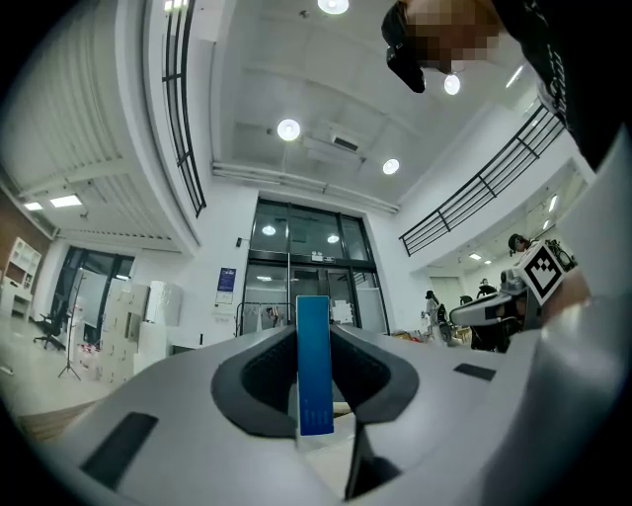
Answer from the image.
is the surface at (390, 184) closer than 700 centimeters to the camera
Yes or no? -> yes
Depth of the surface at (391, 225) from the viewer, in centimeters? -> 494.5
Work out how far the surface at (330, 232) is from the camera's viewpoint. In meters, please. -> 4.296
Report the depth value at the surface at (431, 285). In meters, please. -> 4.263
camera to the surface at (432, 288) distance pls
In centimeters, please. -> 421.0
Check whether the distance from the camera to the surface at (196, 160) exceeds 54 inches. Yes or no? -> yes
